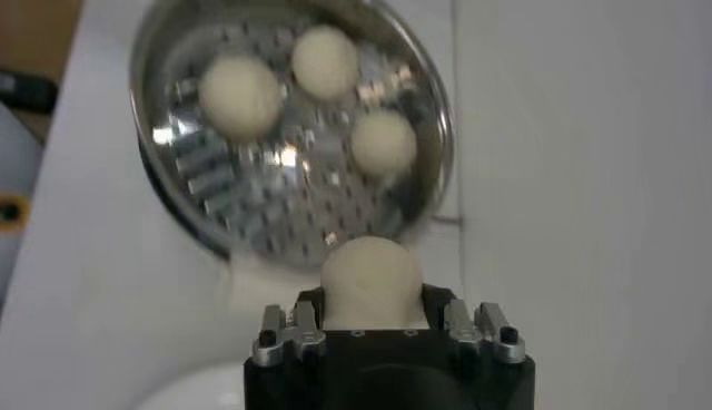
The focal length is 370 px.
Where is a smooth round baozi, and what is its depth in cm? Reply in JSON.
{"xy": [238, 87], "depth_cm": 33.2}
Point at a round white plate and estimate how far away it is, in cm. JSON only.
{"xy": [208, 390], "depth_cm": 41.8}
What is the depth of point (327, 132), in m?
0.399
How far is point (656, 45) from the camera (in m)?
0.414
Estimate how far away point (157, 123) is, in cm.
32.0
